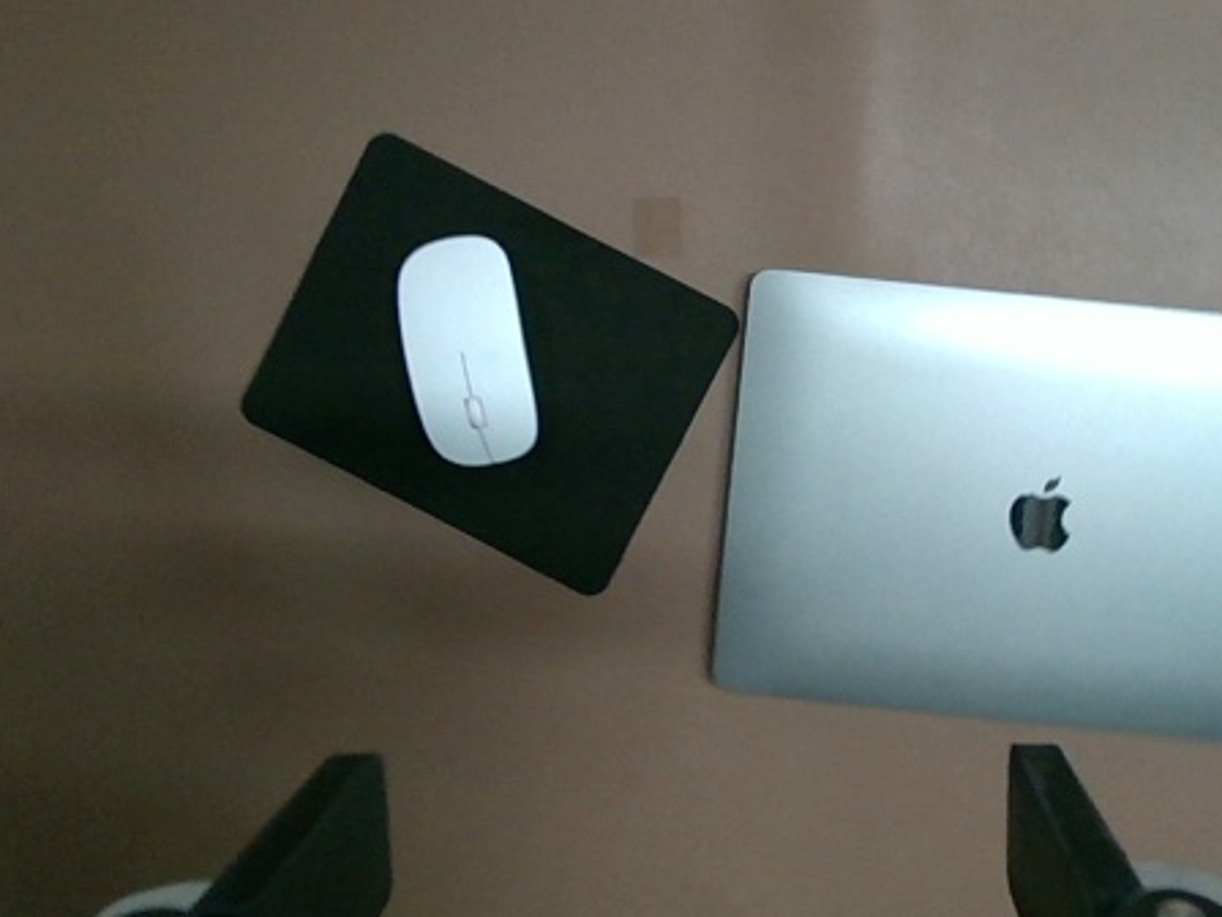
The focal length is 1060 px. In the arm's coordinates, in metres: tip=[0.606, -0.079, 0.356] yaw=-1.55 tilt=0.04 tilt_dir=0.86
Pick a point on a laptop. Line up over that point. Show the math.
Laptop: pixel (1013, 508)
Where the gripper would land: (770, 452)
Offset right in the image ≈ 0.118 m
Offset up in the image ≈ -0.029 m
Image right, in the arm's axes = (cos(yaw), sin(yaw)) = (cos(-1.55), sin(-1.55)) = (0.021, -1.000)
Image up, in the arm's axes = (-sin(yaw), cos(yaw)) = (1.000, 0.021)
Move = offset right * image right + offset up * image up = 0.118 * (0.021, -1.000) + (-0.029) * (1.000, 0.021) = (-0.027, -0.119) m
New position = tip + move = (0.606, -0.079) + (-0.027, -0.119) = (0.579, -0.198) m
Length of the move = sqrt((-0.027)^2 + (-0.119)^2) = 0.122 m
Lined up already (within 0.02 m)? 0.122 >= 0.02, so no
